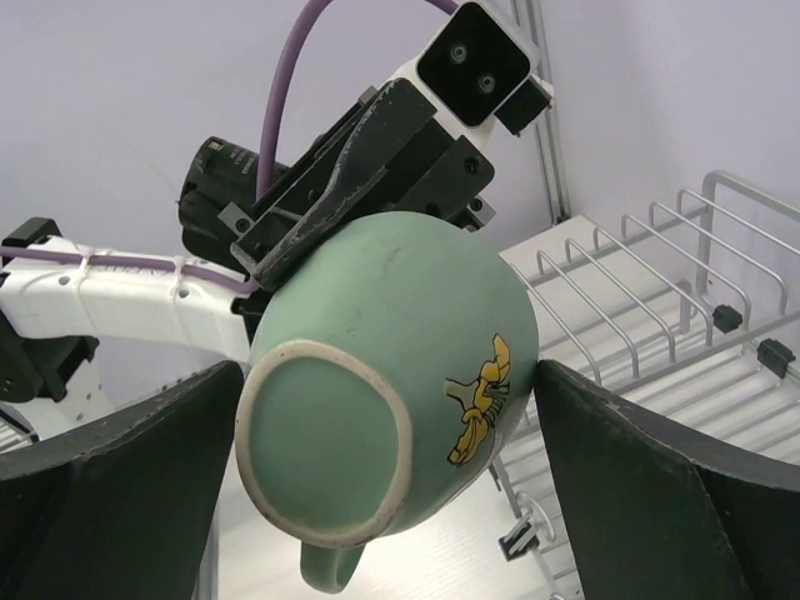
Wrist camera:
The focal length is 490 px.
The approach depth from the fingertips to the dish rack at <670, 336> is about 12.5 centimeters.
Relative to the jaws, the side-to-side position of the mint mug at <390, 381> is 0.2 centimeters right.
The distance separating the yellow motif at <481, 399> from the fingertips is 4.1 centimeters.
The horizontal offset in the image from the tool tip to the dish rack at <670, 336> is 19.8 centimeters right.
